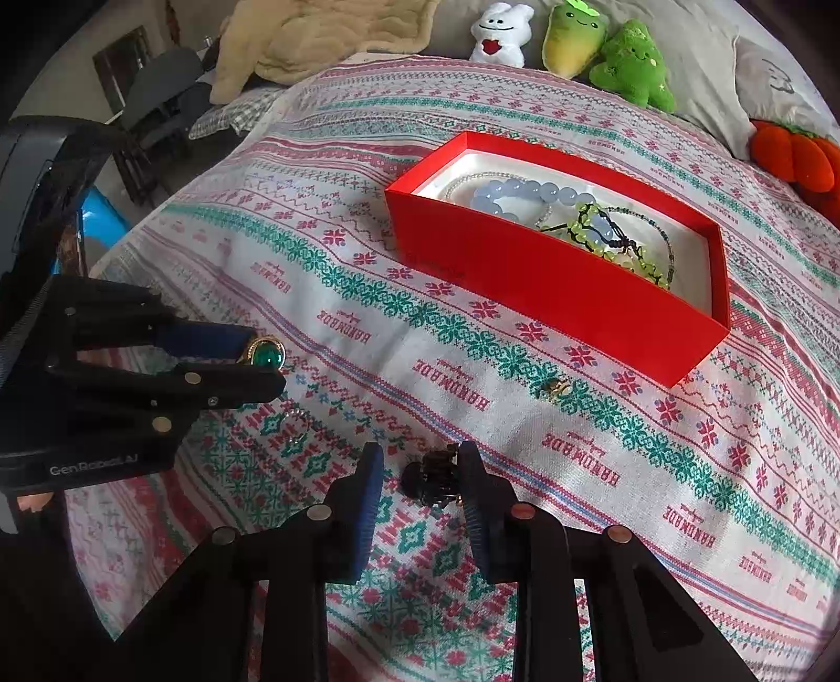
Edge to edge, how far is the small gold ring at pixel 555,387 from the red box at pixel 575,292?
1 inch
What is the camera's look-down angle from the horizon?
55 degrees
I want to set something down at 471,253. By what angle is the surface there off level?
89 degrees
